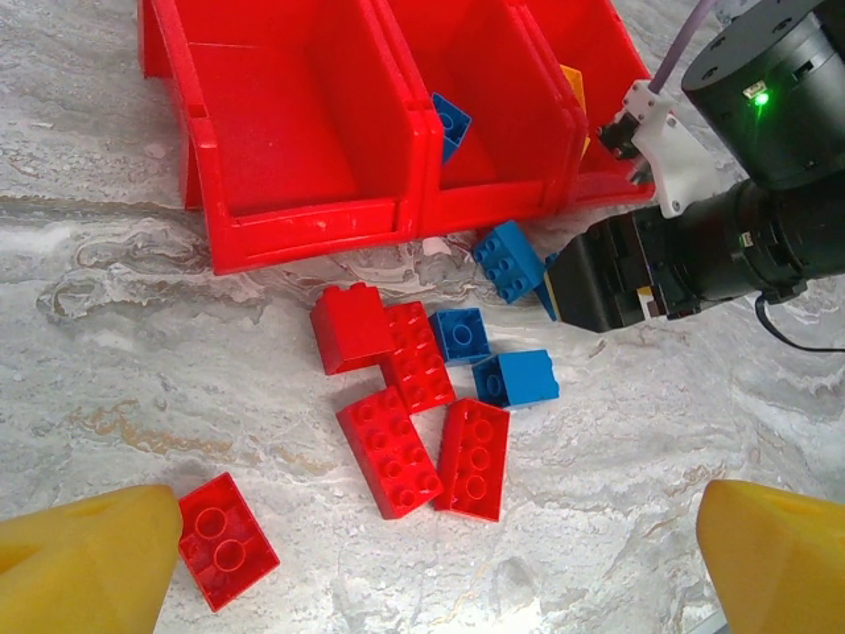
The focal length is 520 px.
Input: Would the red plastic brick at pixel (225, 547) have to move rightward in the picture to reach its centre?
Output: yes
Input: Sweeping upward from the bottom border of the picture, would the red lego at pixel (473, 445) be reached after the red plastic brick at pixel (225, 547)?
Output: yes
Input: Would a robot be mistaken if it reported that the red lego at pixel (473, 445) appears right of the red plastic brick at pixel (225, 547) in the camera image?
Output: no
